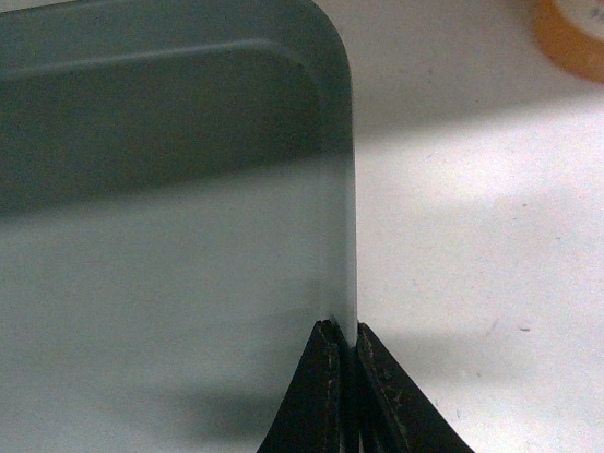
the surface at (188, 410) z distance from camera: 10.2 centimetres
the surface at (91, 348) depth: 10.9 centimetres
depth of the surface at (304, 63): 13.1 centimetres
